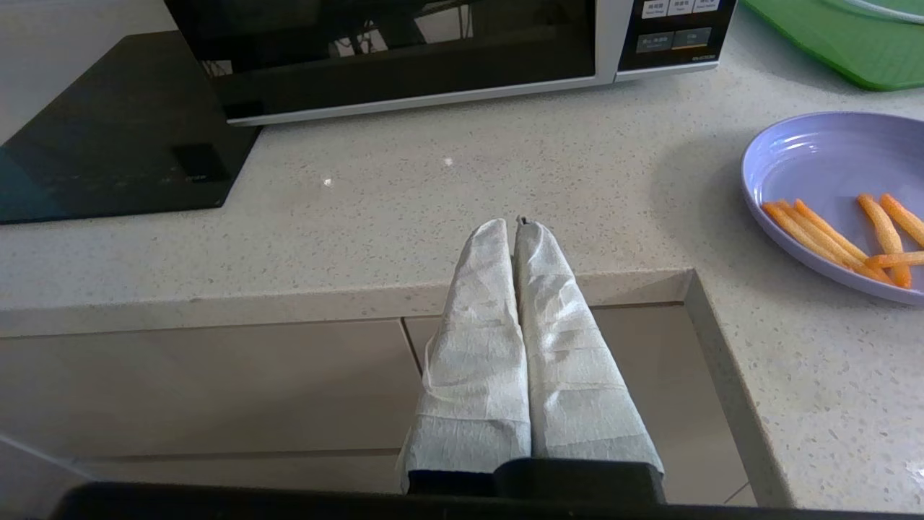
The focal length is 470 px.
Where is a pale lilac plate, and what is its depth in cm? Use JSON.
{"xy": [829, 156], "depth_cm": 36.9}
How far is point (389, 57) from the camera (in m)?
0.443
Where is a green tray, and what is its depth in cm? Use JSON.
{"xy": [883, 55], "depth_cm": 42.5}
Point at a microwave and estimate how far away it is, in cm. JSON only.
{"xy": [303, 60], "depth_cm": 43.6}
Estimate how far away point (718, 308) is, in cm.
29.7
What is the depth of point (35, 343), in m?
0.403
